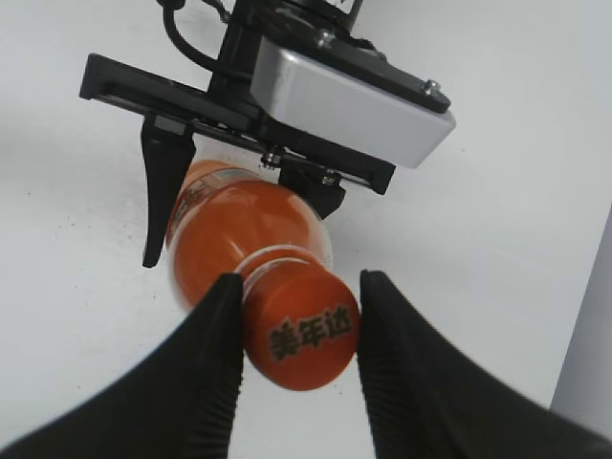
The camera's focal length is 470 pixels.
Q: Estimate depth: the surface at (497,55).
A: 413mm
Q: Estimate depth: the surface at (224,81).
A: 230mm
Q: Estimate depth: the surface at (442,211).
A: 412mm
